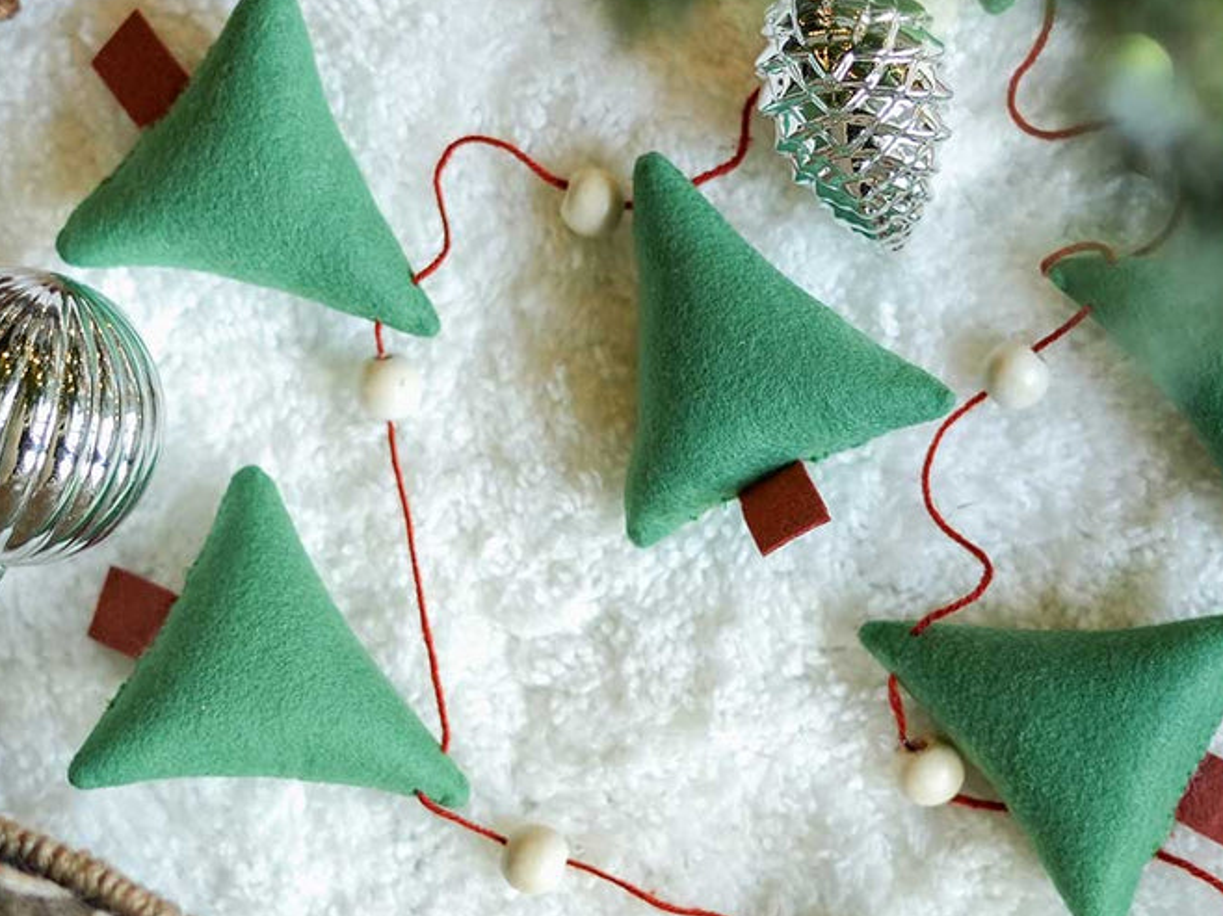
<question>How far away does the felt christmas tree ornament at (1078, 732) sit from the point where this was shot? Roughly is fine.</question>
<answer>65 cm.</answer>
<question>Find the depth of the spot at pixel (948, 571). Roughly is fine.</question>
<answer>69 cm from the camera.</answer>
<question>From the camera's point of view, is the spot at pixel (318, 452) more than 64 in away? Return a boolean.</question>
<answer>False</answer>
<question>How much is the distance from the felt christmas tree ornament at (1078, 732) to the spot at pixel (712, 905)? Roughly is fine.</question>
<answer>I'd say 10 cm.</answer>
